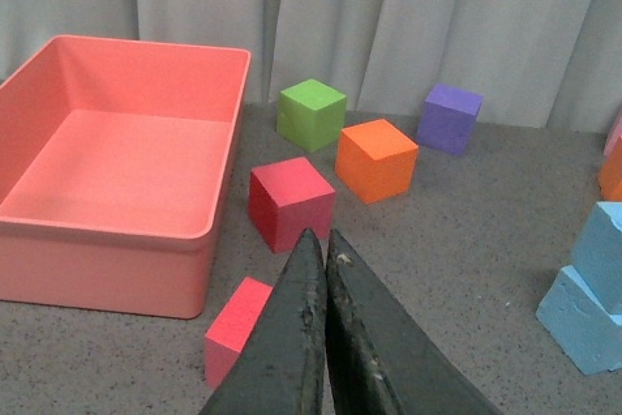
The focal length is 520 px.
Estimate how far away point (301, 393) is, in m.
0.06
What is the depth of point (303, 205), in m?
0.47
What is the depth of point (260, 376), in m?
0.06
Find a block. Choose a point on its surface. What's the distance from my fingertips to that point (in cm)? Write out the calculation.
Where the fingertips would meet: pixel (317, 246), depth ≈ 10.2 cm
Block: pixel (377, 157), depth ≈ 52.9 cm
Ahead = object depth - fingertip depth = 52.9 - 10.2 = 42.7 cm
Right of the fingertips ≈ 10.4 cm
Down from the fingertips ≈ -1.3 cm
Total distance = √(ahead² + right² + down²) = √(42.7² + 10.4² + (-1.3)²) = 44.0 cm
